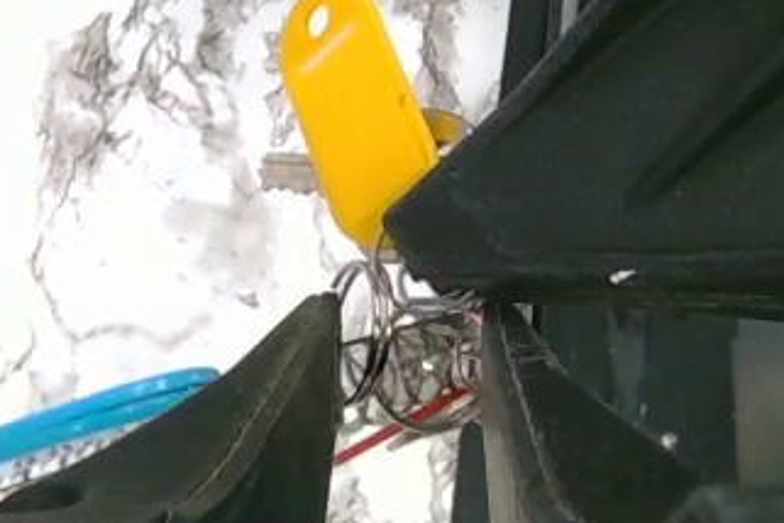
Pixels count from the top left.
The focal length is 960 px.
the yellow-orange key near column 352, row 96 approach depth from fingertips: 0.029 metres
